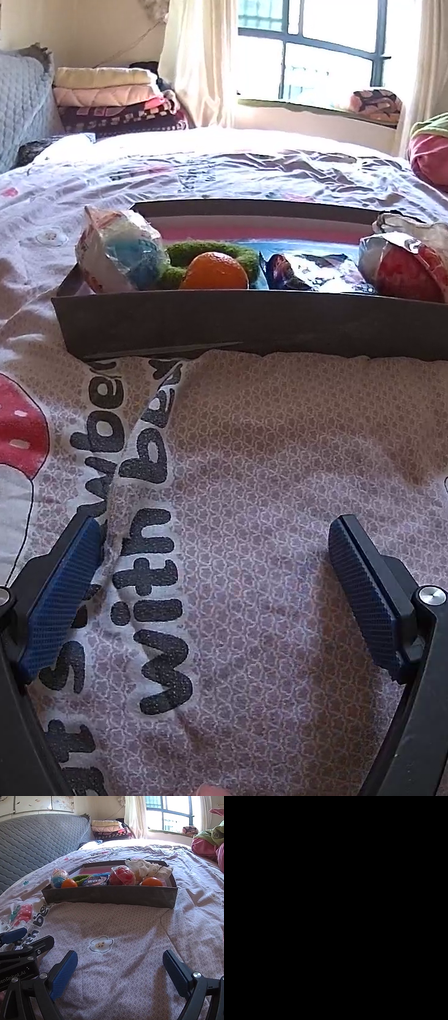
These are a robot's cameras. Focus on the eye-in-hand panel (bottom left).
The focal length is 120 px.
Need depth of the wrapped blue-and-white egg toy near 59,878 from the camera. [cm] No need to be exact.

26cm

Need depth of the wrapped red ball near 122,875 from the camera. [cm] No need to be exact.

19cm

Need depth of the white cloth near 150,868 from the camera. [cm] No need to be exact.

21cm

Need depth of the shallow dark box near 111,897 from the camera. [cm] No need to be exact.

20cm

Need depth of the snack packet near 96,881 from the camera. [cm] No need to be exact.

23cm

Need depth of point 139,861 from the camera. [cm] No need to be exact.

22cm

